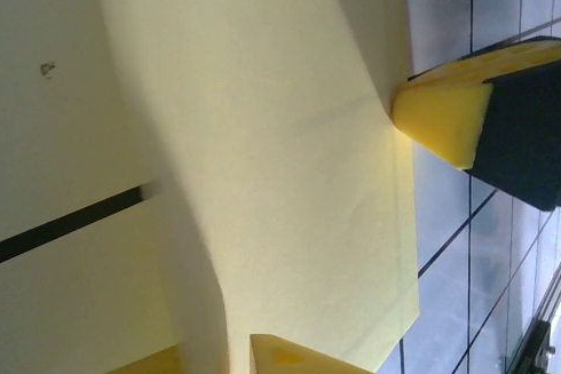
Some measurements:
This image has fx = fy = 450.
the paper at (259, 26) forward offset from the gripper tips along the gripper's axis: 2.6 inches
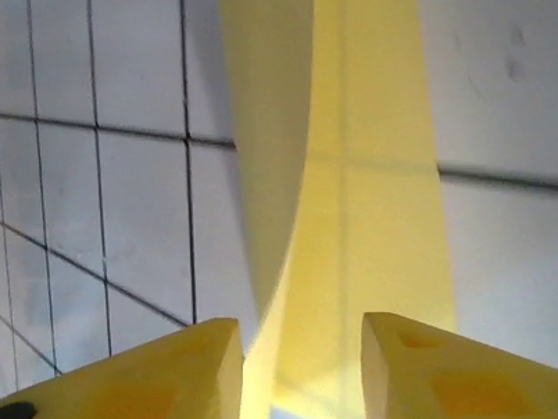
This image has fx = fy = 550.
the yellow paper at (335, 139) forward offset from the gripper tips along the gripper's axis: 4.5 inches
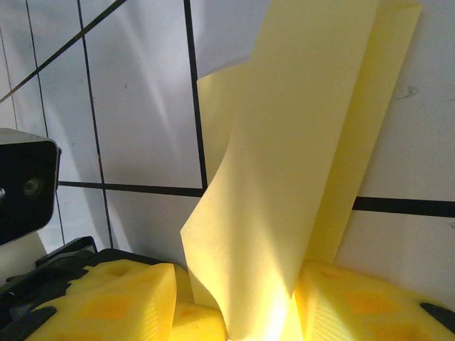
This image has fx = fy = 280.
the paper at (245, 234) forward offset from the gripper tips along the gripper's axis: 0.4 inches
